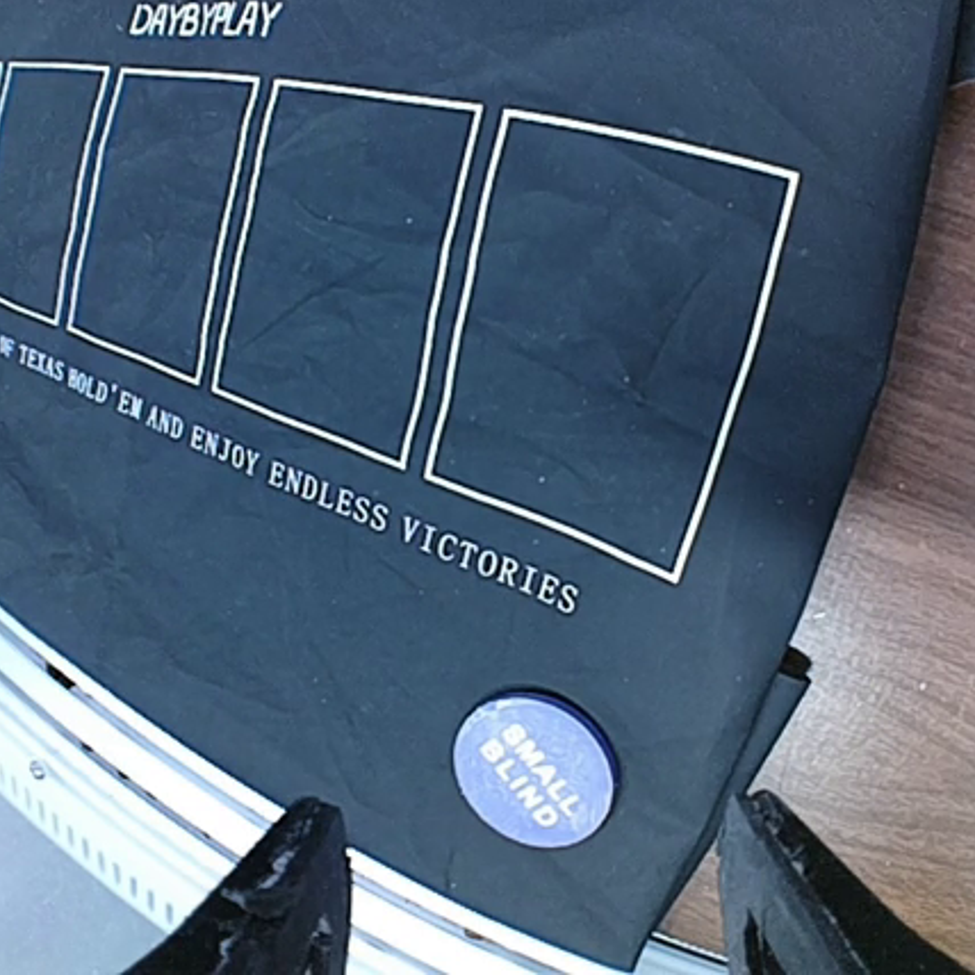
At what distance from the camera does the purple disc appear?
A: 0.195 meters
B: 0.119 meters
=> A
Exercise: find the lateral displacement from the fingertips to the purple disc.
=> 0.002 meters right
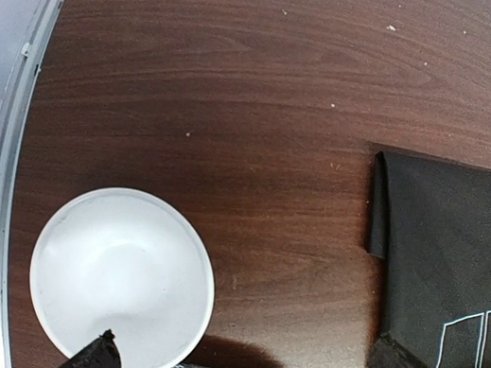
At what distance from the camera does the white bowl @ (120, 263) appear?
A: 0.215 meters
B: 0.426 meters
=> A
Exercise: find the lateral displacement from the fingertips to the white bowl.
A: 0.090 meters right
B: 0.090 meters left
=> B
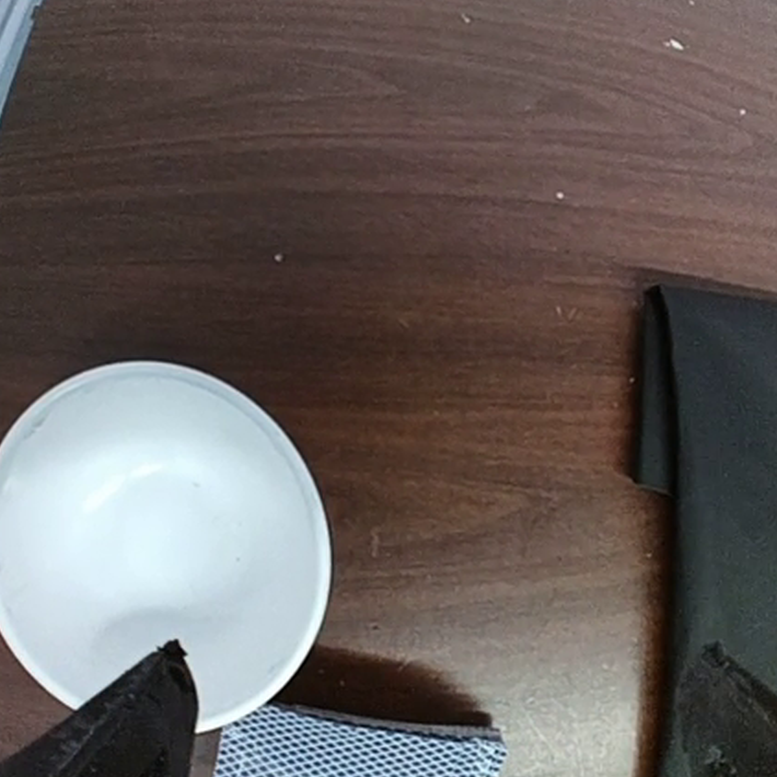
At what distance from the camera does the white bowl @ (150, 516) appear?
A: 0.049 meters
B: 0.210 meters
C: 0.101 meters
D: 0.434 meters
=> B
Exercise: find the lateral displacement from the fingertips to the white bowl.
A: 0.107 meters right
B: 0.107 meters left
=> B
